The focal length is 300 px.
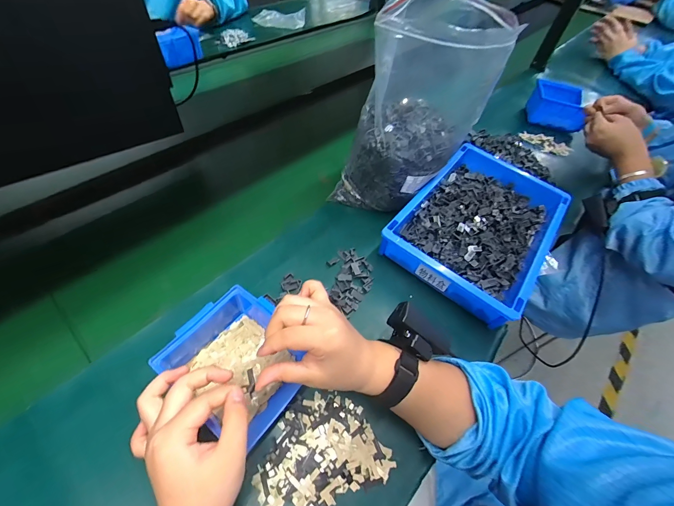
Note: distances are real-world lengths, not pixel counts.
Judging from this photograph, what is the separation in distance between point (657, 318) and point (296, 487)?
820 millimetres

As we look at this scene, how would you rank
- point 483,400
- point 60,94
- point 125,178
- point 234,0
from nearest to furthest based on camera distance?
point 483,400, point 60,94, point 125,178, point 234,0

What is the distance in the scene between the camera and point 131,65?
0.537 m

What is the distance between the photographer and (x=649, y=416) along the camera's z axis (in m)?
1.124

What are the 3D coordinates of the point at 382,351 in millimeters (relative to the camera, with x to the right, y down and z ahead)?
(48, 103, 314)

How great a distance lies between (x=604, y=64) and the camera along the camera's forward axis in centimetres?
102.6

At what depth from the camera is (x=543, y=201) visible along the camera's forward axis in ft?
1.787

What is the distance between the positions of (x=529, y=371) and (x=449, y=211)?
0.984 meters

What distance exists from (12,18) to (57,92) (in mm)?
102

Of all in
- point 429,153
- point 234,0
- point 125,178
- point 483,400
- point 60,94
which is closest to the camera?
point 483,400

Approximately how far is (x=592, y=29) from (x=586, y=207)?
105.0 centimetres

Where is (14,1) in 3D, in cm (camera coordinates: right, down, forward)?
(-48.1, -37.4, 44.8)

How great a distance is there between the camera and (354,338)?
11.28 inches

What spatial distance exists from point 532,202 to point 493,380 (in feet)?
1.223

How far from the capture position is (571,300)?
68.0cm

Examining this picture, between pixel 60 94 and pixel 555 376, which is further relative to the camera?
pixel 555 376

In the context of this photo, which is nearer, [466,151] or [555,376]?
[466,151]

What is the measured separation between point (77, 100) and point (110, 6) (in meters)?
0.165

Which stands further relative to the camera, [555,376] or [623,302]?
[555,376]

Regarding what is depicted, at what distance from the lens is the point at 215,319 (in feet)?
1.280

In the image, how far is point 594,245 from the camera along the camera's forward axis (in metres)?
0.611

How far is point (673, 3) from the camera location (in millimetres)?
1421

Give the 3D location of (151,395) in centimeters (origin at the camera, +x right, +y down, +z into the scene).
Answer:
(-16.3, 12.5, 26.3)
